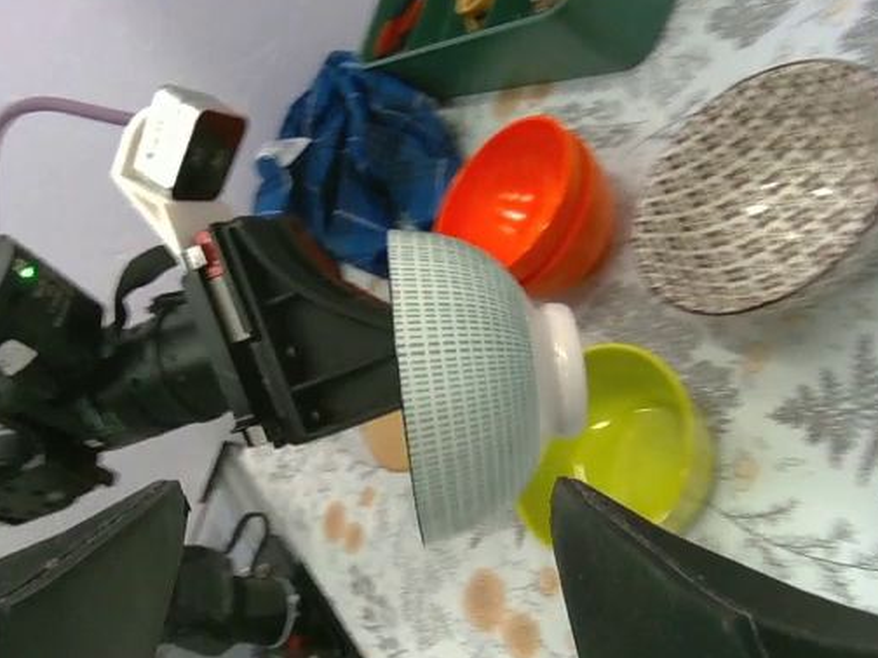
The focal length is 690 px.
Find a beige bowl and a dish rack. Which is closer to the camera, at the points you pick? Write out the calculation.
Beige bowl: pixel (769, 199), depth: about 34.4 cm
Dish rack: pixel (603, 28), depth: about 42.9 cm
Compare the depths: 34.4 < 42.9
Closer: beige bowl
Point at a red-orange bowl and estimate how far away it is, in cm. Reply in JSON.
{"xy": [509, 202], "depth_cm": 45.6}
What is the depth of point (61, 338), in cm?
29.6
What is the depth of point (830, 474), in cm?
30.1
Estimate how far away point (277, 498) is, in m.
0.751
